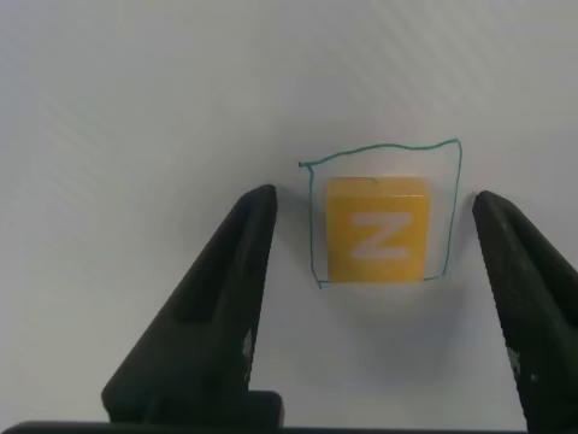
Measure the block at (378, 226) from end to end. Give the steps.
True size ~ 3.3 cm
Endpoints: (378, 177), (378, 281)
Size in the image = 281 - 177 = 104 px
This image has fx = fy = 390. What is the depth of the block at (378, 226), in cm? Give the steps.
Distance from the camera = focal length * true size / size in the image = 390 * 3.3 / 104 = 12.4 cm
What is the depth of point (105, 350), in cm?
15.2
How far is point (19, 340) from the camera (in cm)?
14.9
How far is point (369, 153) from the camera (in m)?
0.122
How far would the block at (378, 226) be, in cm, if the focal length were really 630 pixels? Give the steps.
Distance from the camera = focal length * true size / size in the image = 630 * 3.3 / 104 = 20.0 cm
